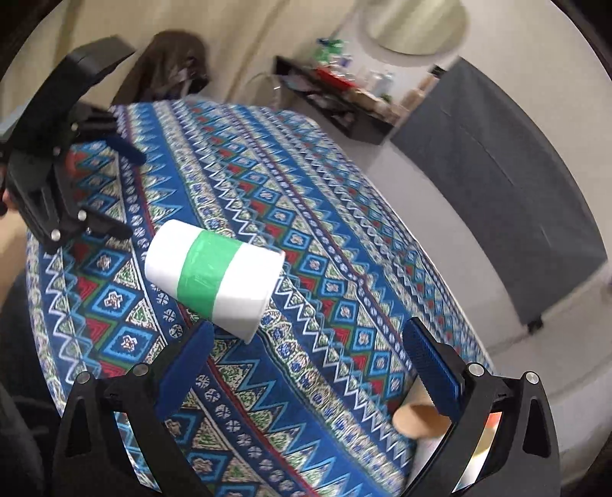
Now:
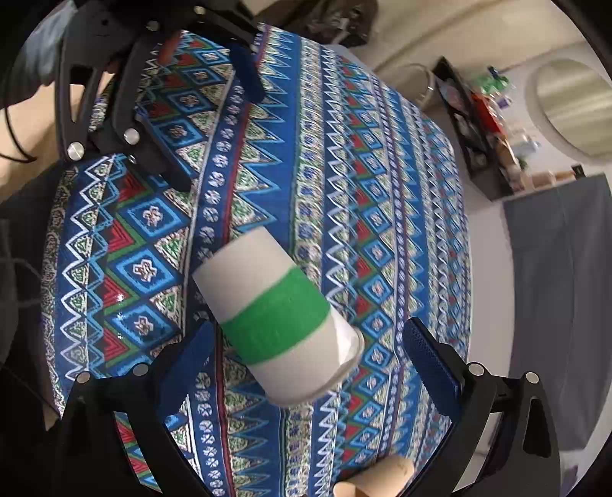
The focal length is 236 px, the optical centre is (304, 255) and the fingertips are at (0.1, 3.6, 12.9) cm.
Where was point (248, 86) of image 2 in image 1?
[129, 155]
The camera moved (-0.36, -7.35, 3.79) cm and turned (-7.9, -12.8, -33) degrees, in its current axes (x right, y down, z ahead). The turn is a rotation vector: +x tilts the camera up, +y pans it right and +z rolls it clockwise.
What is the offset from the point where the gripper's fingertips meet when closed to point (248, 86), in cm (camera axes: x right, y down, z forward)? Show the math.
Same point in image 1: (129, 155)
Lens distortion: too large to triangulate
Depth ≈ 14.7 cm
Right of the camera ≈ -4.4 cm
Down from the camera ≈ -13.4 cm
From the fingertips = (right, down, depth) - fingertips = (-4.4, -13.4, 14.7) - (0.1, 3.6, 12.9) = (-4.5, -17.0, 1.8) cm
Between the fingers? no
